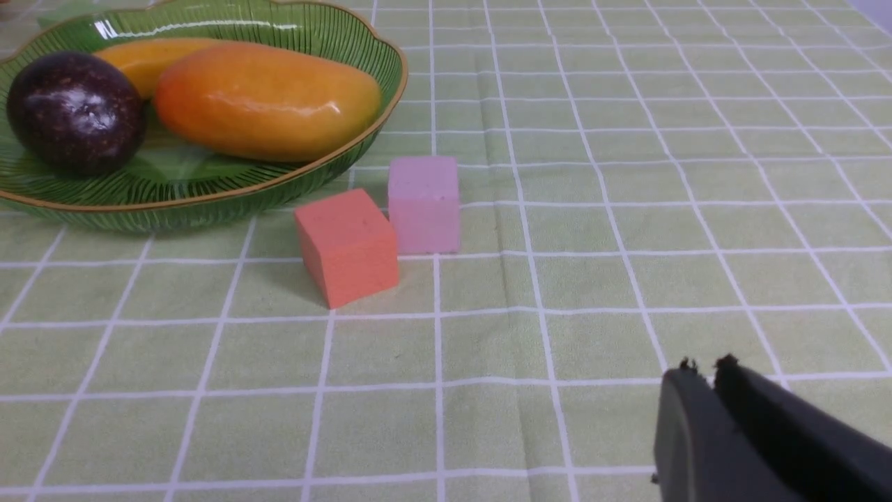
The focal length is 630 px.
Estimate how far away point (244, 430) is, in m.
0.245
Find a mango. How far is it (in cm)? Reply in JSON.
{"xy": [267, 103], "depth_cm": 33.4}
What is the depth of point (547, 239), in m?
0.329
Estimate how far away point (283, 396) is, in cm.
25.7
